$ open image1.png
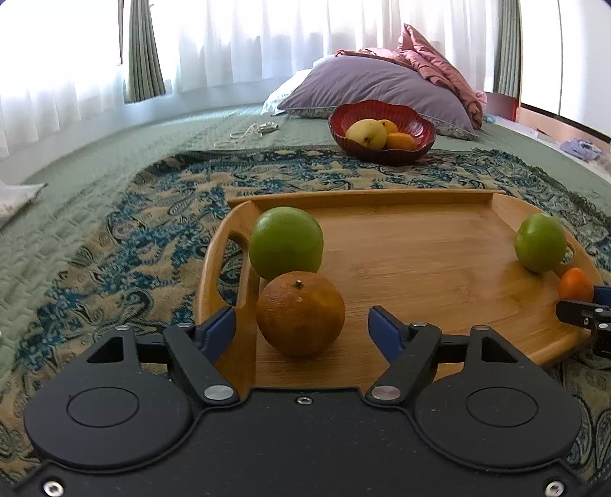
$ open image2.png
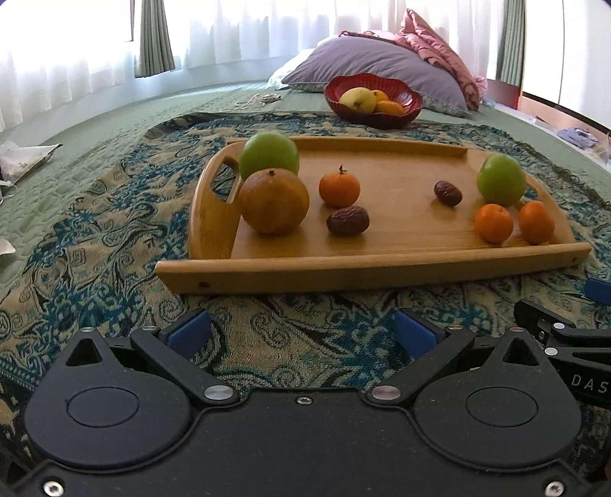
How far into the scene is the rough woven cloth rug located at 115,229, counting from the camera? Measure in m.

0.242 m.

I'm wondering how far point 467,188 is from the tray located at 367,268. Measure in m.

I'd say 0.212 m.

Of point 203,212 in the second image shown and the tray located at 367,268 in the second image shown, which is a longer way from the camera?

The farther one is point 203,212 in the second image shown.

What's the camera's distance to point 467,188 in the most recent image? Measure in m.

Looks like 0.288 m.

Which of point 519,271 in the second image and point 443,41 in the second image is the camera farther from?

The more distant is point 443,41 in the second image.

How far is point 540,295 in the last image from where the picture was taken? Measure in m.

About 0.165 m.

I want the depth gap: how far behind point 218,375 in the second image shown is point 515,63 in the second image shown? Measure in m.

Looks like 0.999 m.

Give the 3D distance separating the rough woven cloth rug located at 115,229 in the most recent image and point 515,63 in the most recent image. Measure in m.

Just about 2.057 m.

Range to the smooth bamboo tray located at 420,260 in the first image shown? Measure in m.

It's about 0.242 m away.

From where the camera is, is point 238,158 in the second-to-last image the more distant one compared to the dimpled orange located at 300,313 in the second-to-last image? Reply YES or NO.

YES

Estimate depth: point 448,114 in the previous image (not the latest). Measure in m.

Roughly 0.758 m.

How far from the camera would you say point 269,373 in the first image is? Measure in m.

Maybe 0.158 m.

